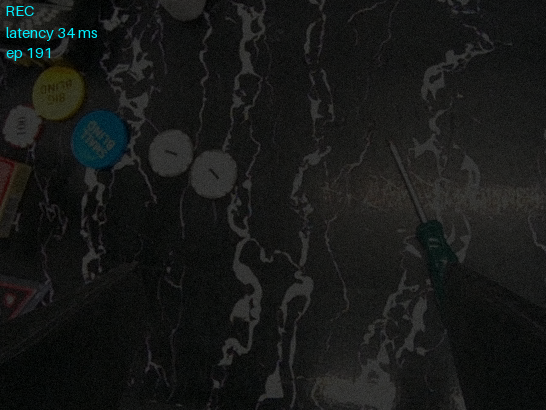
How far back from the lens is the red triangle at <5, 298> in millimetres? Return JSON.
{"answer_mm": 462}
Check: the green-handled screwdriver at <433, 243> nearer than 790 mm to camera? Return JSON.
{"answer": true}
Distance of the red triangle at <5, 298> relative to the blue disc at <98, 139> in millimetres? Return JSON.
{"answer_mm": 159}
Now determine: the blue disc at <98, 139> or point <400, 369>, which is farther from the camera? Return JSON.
{"answer": "blue disc at <98, 139>"}
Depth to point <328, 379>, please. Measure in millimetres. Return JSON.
{"answer_mm": 383}
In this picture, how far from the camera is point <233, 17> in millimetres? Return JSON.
{"answer_mm": 444}
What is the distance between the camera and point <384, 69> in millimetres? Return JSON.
{"answer_mm": 403}
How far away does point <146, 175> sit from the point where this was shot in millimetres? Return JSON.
{"answer_mm": 445}
